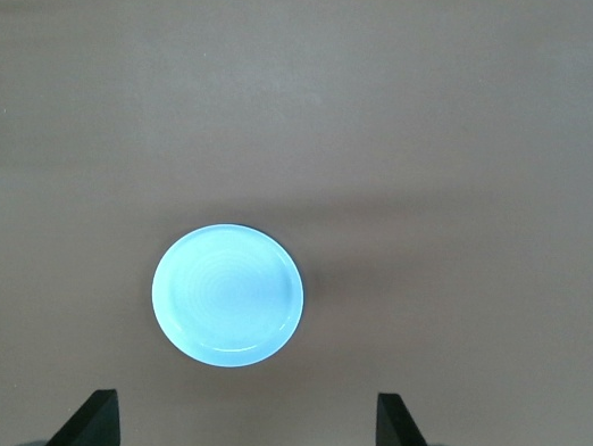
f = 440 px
[INFO] the surface at (320, 426) camera distance: 22.9 inches.
[INFO] estimated 3D distance, the surface at (551, 297) to the surface at (166, 153): 20.0 inches.
[INFO] the surface at (72, 213) depth estimate: 20.5 inches.
[INFO] direct distance the surface at (568, 386)–the surface at (567, 357): 1.7 inches.
